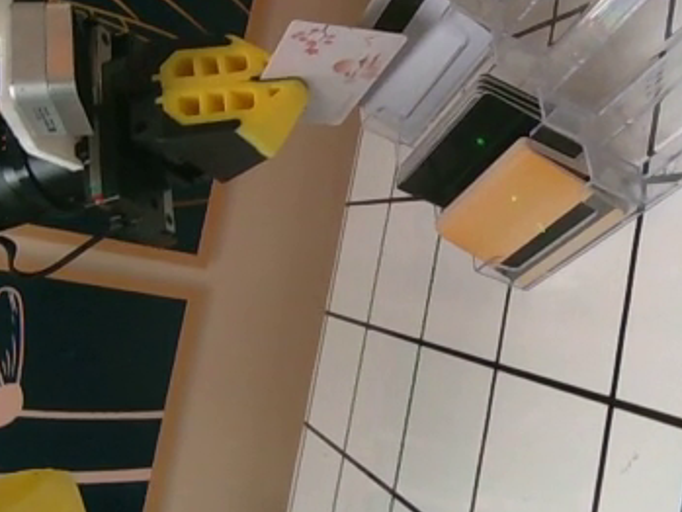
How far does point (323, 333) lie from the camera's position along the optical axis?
0.704 m

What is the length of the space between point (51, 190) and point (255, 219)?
38.3cm

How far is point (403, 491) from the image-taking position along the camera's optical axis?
0.501m

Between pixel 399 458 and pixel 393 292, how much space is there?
0.398 feet

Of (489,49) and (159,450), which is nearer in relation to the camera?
(489,49)

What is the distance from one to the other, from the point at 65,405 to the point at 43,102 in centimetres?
46.9

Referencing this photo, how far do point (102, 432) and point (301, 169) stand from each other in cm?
30.2

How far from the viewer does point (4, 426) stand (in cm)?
70.4

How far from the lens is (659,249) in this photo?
316 mm

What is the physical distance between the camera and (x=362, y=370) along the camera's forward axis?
60.4 cm

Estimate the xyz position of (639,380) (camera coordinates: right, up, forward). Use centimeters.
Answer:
(12.5, -5.2, 31.3)

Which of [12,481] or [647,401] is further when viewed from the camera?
[647,401]

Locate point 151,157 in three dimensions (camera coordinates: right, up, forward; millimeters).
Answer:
(-88, 47, 374)

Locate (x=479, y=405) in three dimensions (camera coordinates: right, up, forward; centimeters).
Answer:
(7.8, -8.4, 43.1)

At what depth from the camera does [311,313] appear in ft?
2.552

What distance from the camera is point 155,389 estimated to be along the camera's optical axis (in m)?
0.740

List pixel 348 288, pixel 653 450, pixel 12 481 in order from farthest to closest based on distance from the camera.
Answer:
pixel 348 288 → pixel 653 450 → pixel 12 481

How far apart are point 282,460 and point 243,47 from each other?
50.9cm

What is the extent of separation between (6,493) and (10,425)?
673 mm

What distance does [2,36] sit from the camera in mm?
308

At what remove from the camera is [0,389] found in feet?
2.301

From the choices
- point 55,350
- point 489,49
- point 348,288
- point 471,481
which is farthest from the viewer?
point 55,350

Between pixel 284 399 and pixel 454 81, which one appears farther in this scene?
pixel 284 399
